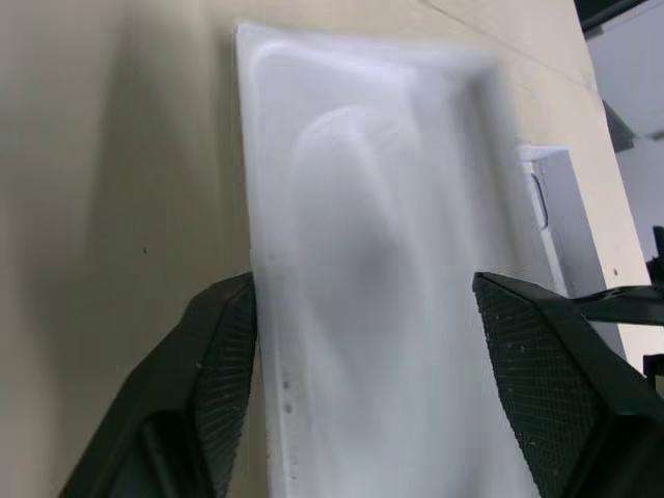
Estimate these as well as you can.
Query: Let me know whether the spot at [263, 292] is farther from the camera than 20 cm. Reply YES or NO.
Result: NO.
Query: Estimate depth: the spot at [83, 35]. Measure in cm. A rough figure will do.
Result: 12 cm.
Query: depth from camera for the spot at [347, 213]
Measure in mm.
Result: 133 mm.
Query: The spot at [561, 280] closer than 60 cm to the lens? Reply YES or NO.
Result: YES.
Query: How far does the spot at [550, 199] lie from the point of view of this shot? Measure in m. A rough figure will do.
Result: 0.31 m.
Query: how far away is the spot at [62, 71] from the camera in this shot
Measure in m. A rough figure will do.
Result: 0.11 m.
